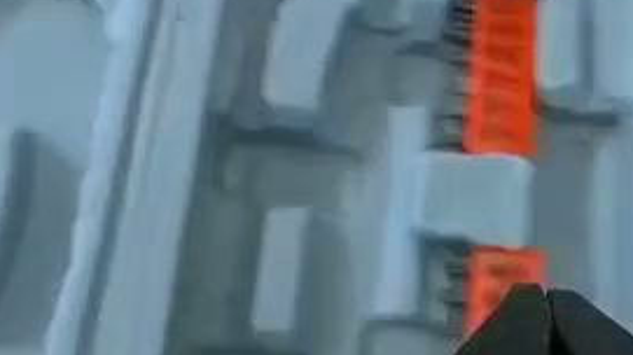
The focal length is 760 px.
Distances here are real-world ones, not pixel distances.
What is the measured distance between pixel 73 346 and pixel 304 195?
6.3 centimetres

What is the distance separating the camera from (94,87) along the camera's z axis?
0.209 m

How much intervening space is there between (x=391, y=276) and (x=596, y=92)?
3.01 inches

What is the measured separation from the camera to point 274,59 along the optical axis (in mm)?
196

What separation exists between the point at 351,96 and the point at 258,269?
0.051 m

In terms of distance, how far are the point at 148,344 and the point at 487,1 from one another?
0.121 meters

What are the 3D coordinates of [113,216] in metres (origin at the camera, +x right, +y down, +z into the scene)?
(-0.044, 0.009, 0.181)

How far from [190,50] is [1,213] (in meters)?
0.057

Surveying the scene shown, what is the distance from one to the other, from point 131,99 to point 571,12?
11.7 centimetres

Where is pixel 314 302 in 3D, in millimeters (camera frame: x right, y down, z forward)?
(0, 31, 189)

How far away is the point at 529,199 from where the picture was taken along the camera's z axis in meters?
0.191

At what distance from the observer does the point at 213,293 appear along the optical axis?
0.616ft

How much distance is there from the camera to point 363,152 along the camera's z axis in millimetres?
203

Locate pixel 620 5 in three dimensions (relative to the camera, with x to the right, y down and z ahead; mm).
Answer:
(88, -50, 209)

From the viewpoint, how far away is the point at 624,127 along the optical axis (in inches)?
7.86

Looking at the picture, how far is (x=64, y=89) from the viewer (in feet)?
0.686

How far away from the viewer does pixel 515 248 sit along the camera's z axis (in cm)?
18.5

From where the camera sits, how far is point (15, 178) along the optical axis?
19.4 centimetres
